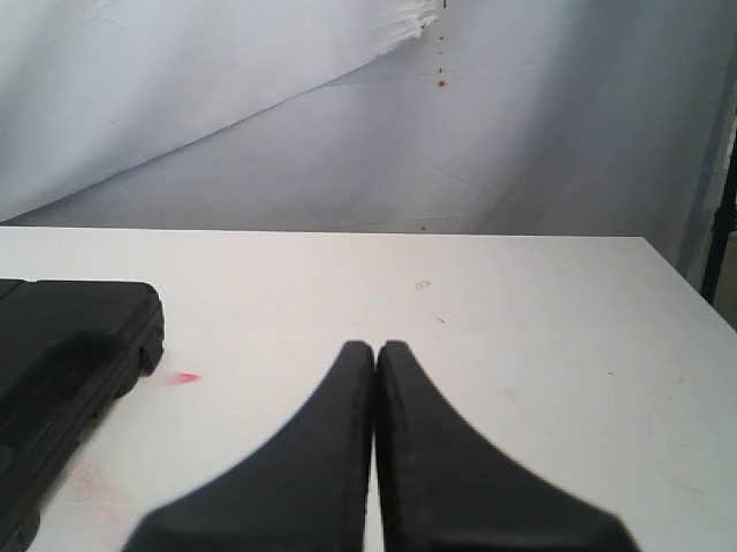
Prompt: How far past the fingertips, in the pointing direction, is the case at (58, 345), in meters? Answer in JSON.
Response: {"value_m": 0.256}

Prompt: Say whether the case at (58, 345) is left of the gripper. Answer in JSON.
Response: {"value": true}

